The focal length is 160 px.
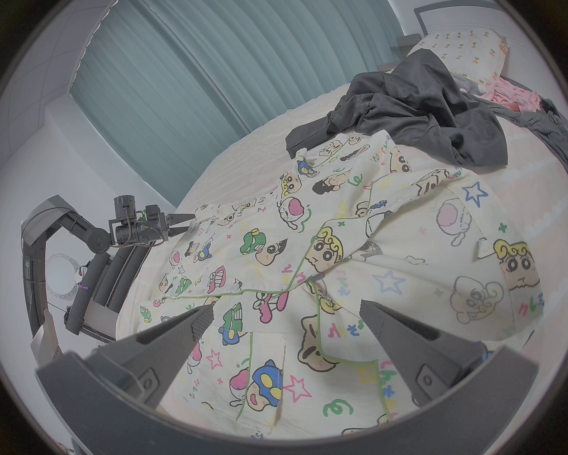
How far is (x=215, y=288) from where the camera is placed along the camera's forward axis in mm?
214

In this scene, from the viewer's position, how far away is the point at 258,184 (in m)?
0.371

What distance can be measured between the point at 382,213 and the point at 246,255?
0.561 feet

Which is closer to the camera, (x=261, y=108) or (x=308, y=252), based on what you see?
(x=308, y=252)

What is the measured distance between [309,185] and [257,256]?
0.121 m

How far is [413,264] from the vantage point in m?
0.101

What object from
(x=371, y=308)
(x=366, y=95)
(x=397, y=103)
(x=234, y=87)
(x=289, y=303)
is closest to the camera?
(x=371, y=308)

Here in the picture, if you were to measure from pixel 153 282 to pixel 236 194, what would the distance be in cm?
38.8

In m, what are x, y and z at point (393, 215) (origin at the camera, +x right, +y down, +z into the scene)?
(0.106, -0.012, 0.133)

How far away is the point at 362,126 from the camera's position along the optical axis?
0.835ft

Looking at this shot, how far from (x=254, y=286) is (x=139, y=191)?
251.3 cm

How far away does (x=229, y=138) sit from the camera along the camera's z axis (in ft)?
4.554

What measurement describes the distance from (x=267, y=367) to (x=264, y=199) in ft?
0.828

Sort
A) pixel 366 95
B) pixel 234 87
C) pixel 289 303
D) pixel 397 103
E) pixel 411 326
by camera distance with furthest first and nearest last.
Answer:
pixel 234 87 > pixel 366 95 > pixel 397 103 > pixel 289 303 > pixel 411 326

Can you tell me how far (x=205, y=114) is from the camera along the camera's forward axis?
3.924ft

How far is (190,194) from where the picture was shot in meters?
0.845

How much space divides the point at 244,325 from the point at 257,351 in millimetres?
32

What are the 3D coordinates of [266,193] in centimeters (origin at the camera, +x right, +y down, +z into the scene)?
(-3.6, -7.0, 31.7)

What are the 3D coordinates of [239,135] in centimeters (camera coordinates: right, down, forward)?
(-42.9, -89.4, 137.0)

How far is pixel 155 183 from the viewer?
179.6 centimetres

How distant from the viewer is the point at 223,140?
1.404 meters

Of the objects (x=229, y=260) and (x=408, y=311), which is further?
(x=229, y=260)

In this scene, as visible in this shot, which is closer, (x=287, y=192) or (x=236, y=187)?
(x=287, y=192)
